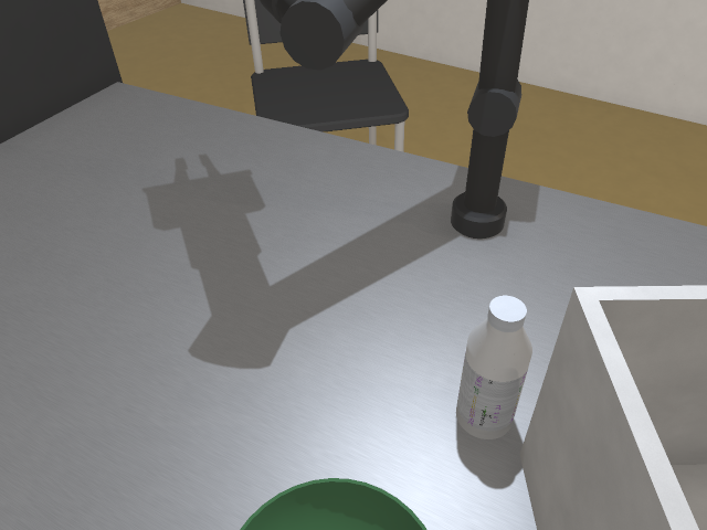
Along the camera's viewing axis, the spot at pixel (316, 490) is 47 cm out.
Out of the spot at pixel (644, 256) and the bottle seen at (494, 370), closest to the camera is the bottle seen at (494, 370).
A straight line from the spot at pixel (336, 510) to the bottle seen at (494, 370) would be 18 cm long.
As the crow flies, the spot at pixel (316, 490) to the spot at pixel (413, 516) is 8 cm.
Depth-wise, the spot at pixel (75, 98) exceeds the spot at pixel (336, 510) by 64 cm.
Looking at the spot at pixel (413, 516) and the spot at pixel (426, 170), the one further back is the spot at pixel (426, 170).
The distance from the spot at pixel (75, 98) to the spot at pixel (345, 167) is 58 cm.
